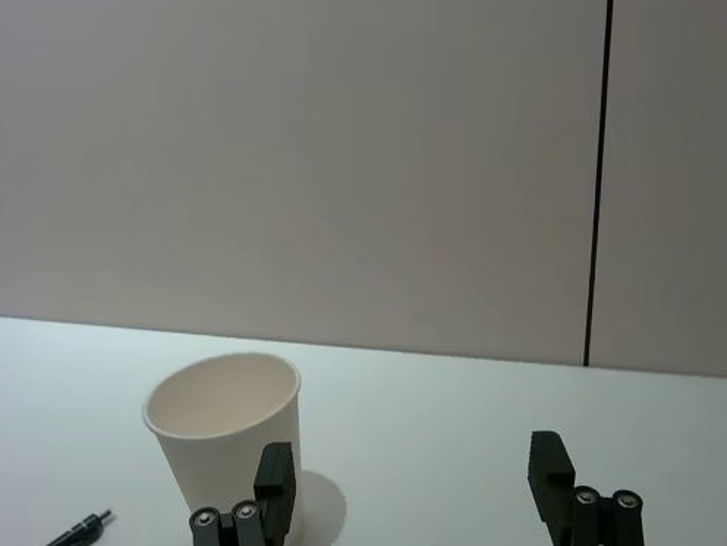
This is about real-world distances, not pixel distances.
the point at [428, 6] / the point at [79, 153] distance:
379 mm
z offset the point at [98, 286] from the point at [166, 2]:
169 mm
deeper object, the point at [428, 6] vs the point at [79, 153]:
The point at [79, 153]
farthest of the point at [395, 510] and the point at [433, 399]:
The point at [433, 399]
real distance the point at [345, 389] to the point at [98, 286]:
330 mm
3D distance between the point at [395, 510] and the point at [166, 2]:
449 mm
